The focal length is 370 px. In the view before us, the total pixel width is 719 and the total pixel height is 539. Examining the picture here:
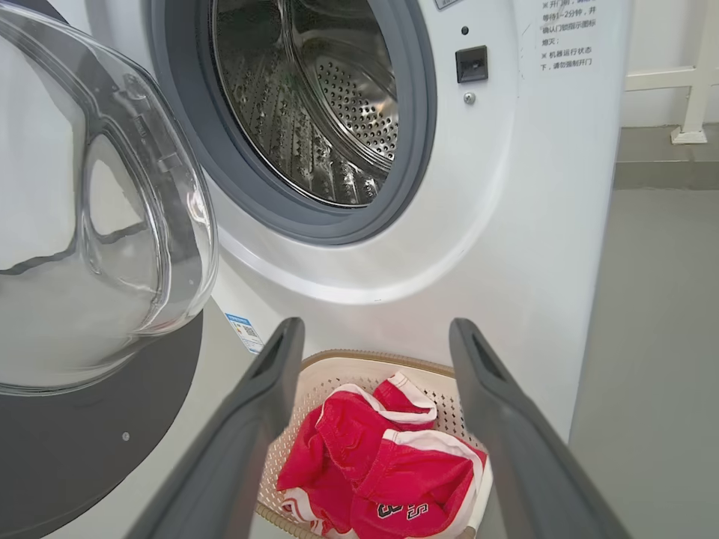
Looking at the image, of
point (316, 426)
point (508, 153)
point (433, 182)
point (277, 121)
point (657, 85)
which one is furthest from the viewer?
point (657, 85)

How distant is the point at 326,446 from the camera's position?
0.478 meters

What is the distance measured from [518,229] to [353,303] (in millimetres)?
241

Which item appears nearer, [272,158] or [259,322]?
[272,158]

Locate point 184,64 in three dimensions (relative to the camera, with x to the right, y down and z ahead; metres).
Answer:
(-0.210, -0.248, 0.436)

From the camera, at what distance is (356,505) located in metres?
0.419

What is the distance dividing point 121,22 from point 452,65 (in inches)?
15.57

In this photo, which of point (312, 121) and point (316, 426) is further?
point (312, 121)

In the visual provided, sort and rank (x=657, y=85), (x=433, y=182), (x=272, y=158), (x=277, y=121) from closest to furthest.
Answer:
(x=433, y=182) → (x=272, y=158) → (x=277, y=121) → (x=657, y=85)

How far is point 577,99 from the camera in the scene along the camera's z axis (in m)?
0.236

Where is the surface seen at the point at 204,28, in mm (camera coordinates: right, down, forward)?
(-187, -291, 435)

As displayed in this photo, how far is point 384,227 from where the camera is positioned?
414 mm

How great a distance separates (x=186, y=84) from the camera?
1.475ft

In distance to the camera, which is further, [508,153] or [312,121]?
[312,121]

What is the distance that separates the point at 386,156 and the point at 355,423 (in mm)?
499

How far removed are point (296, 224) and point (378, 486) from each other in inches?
13.16

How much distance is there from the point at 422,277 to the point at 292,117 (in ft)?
1.466

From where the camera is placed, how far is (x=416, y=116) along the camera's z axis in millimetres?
311

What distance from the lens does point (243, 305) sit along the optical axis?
64.8cm

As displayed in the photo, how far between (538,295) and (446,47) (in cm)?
23.0

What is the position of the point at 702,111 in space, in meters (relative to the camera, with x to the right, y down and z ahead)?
(0.834, -0.383, 0.842)

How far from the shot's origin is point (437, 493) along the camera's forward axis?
402 millimetres

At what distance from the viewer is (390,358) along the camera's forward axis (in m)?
0.513
